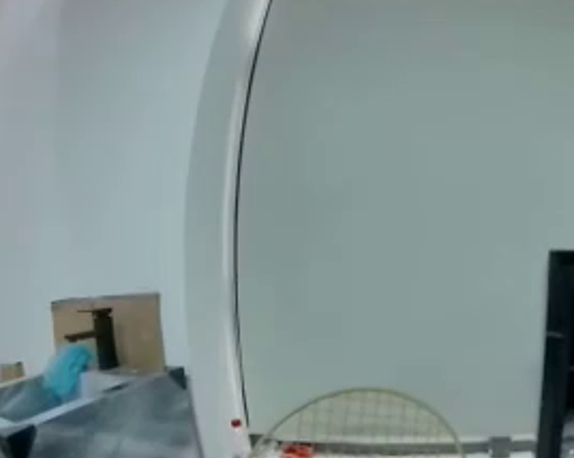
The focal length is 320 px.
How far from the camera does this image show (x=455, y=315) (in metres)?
0.866

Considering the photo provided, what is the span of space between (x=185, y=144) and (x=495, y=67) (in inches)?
38.54

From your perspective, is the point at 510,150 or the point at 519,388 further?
the point at 510,150

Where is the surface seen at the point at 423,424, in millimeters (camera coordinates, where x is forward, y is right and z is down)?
(859, 388, 621)

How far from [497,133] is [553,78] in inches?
11.73

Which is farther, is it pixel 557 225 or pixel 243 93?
pixel 243 93

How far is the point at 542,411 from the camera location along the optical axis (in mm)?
273

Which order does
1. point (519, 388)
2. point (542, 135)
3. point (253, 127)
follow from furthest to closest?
point (253, 127)
point (542, 135)
point (519, 388)

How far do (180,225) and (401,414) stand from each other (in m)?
0.885

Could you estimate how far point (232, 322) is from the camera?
3.863 ft

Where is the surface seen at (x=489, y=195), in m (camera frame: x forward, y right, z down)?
(0.885, 0.579, -0.136)

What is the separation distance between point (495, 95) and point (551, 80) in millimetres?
205

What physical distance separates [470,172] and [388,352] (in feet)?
2.047

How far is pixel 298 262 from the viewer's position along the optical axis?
1.121m

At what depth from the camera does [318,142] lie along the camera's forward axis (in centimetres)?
116.3

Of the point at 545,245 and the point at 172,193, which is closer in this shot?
the point at 545,245

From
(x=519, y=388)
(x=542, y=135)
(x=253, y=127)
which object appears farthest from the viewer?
(x=253, y=127)

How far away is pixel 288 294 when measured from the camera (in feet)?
3.677

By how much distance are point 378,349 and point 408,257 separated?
1.009 ft

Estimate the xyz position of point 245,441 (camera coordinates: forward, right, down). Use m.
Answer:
(0.970, -0.189, 0.644)

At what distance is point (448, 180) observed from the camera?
0.949 m

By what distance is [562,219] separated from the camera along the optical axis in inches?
30.28

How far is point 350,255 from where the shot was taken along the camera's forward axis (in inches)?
41.21
